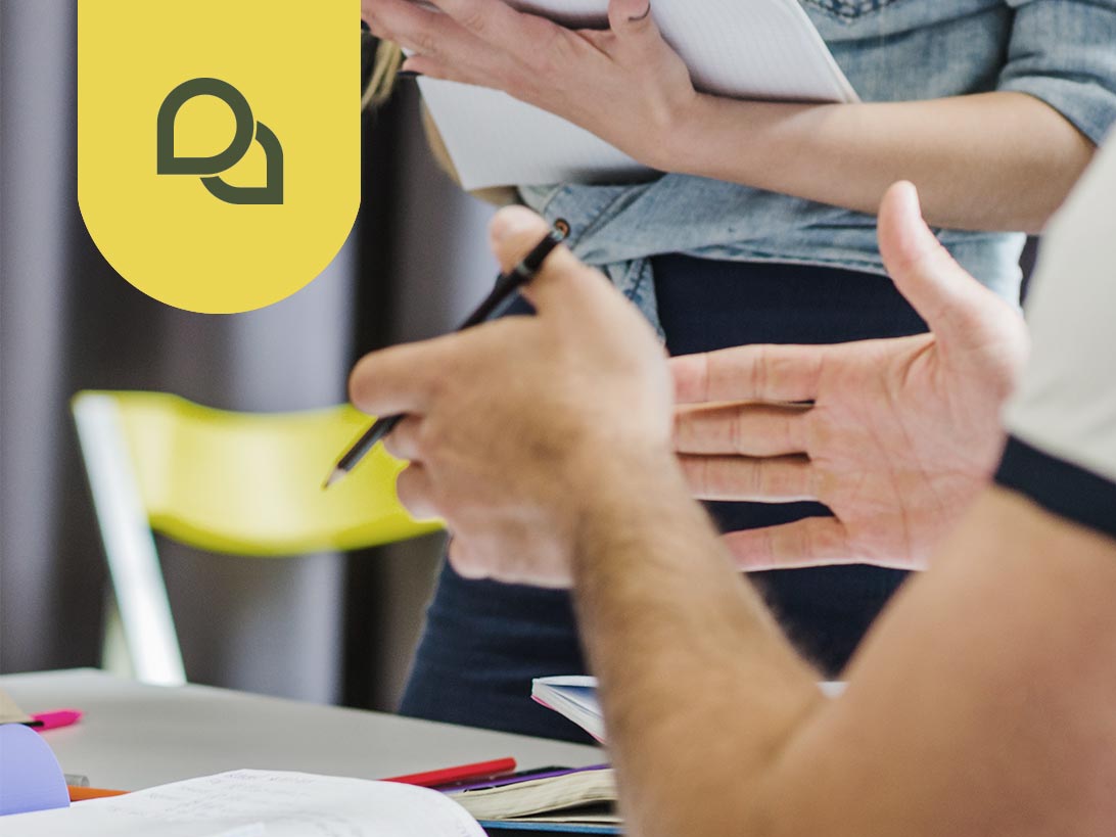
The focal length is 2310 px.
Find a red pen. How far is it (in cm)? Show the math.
Position in the image: (458, 774)
Endpoints: (382, 780), (515, 764)
Span in the image = sqrt((515 - 382)^2 + (780 - 764)^2) = 134 px
Physical span ≈ 7.7 cm
Depth = focal length * physical span / span in the image = 2310 * 7.7 / 134 = 132.7 cm
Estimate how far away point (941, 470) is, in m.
1.287
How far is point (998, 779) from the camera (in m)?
0.783
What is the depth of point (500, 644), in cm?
158.1
